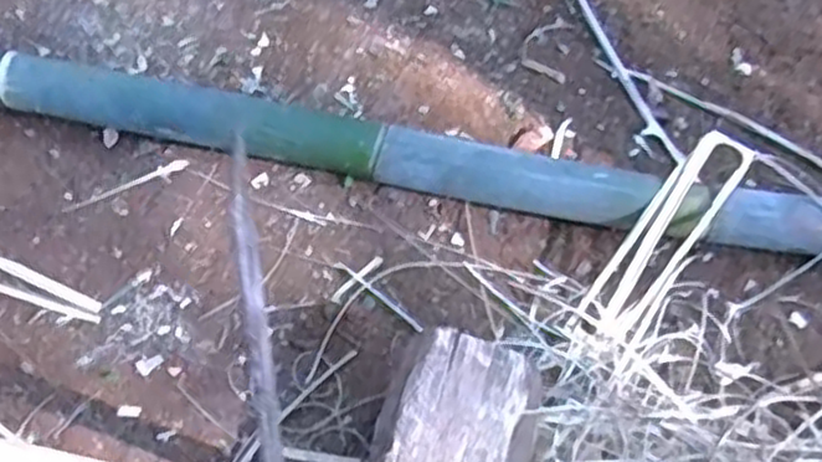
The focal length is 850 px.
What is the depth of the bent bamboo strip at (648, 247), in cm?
92.4
